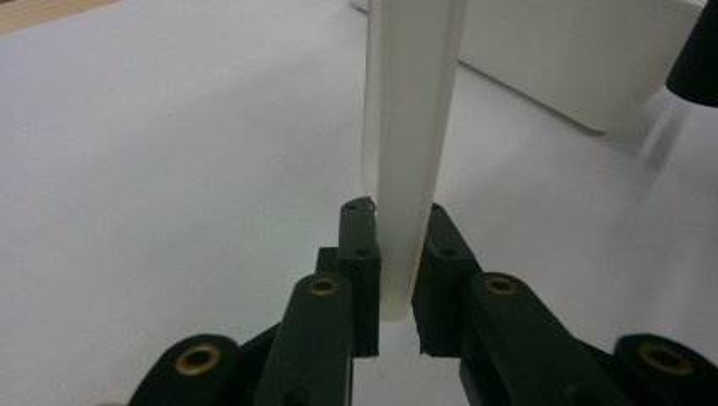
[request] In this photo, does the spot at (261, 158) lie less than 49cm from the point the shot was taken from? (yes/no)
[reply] Yes.
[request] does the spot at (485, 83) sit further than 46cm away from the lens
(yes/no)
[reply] No.
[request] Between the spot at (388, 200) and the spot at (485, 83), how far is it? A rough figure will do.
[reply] 26cm.
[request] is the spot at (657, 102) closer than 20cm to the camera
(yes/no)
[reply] No.
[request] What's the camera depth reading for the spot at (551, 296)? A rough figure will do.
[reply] 19cm.
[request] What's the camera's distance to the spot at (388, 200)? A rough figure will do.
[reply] 7cm.
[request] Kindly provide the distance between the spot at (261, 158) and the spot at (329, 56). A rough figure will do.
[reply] 12cm.
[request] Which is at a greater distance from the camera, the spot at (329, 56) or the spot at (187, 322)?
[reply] The spot at (329, 56).
